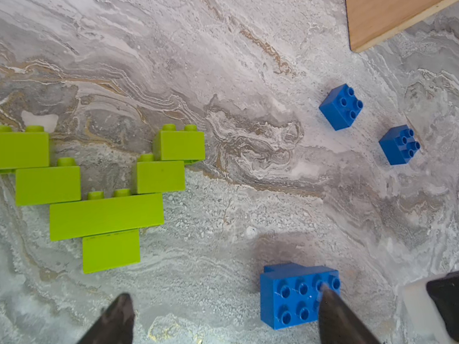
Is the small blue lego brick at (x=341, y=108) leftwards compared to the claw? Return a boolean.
False
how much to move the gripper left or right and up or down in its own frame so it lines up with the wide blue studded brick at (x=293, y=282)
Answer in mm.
49 millimetres right, then 93 millimetres down
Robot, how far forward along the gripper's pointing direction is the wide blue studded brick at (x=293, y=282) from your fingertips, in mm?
82 millimetres
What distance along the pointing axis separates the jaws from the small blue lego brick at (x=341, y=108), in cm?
20.6 centimetres
